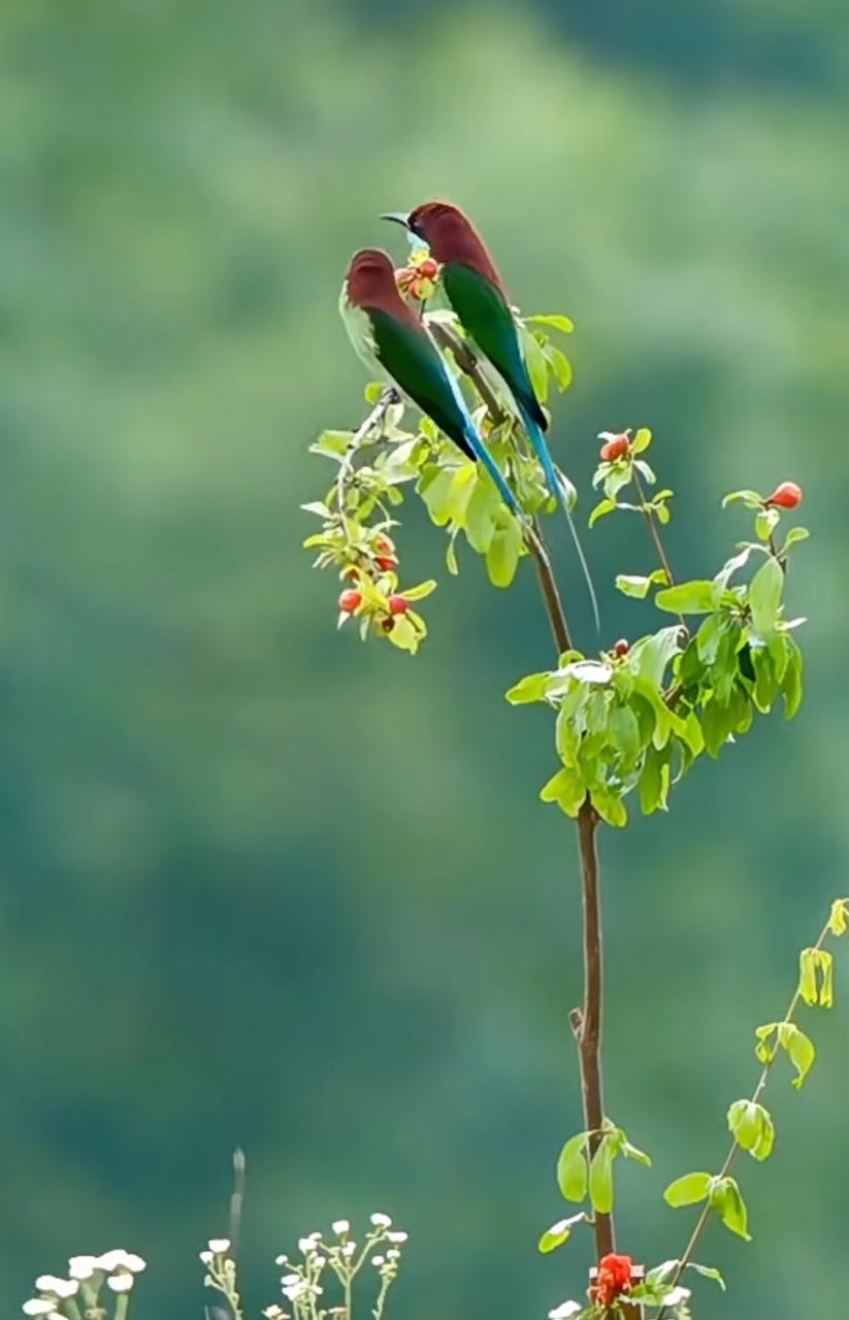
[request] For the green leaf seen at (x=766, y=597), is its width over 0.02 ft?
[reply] Yes
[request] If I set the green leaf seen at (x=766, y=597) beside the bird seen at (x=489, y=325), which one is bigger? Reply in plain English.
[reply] That's the bird.
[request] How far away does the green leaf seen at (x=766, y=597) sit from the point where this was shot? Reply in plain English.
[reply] Its depth is about 4.7 ft.
